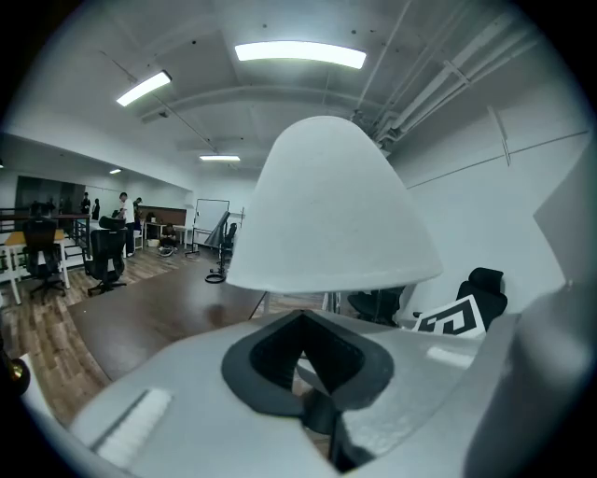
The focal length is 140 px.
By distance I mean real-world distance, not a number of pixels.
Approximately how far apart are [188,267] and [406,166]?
3.326 metres

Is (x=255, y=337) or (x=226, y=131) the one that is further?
(x=226, y=131)

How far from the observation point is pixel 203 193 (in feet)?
13.957

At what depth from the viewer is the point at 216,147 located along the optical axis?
3297 millimetres

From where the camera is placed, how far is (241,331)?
7.0 cm

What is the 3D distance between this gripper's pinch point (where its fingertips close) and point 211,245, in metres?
0.977

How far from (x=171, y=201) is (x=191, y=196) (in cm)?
76.9

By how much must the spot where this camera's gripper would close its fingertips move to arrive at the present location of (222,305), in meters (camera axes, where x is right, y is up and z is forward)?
(-0.407, -0.281, 0.526)

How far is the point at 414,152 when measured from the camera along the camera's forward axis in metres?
1.727

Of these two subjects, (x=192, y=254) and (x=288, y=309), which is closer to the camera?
(x=288, y=309)

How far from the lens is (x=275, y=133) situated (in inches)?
110.05

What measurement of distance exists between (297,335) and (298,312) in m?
0.018

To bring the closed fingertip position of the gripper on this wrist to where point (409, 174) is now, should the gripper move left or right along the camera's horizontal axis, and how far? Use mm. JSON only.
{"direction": "right", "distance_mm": 1805}

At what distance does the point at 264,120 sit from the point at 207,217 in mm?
2790

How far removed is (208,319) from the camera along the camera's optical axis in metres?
0.503

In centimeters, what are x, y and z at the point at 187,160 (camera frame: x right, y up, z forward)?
(-375.0, 270.8, 359.9)

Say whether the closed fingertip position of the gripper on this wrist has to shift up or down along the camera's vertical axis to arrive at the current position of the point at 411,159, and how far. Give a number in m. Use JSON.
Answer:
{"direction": "up", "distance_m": 1.427}

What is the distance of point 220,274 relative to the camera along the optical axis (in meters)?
0.985

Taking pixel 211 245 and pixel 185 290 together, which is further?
pixel 211 245

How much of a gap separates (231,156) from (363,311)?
4.031m

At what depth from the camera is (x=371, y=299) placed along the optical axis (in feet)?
5.476

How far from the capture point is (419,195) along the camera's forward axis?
5.418 feet

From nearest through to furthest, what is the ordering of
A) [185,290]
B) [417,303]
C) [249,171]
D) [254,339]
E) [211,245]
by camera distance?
[254,339] → [185,290] → [211,245] → [417,303] → [249,171]

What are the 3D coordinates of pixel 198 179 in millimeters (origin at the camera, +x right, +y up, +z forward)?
(-3680, 2215, 4217)

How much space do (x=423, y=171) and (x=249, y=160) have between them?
4455 millimetres

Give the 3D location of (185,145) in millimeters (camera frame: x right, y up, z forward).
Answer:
(-3404, 2842, 3003)

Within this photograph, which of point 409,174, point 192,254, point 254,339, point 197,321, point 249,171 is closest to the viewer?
point 254,339
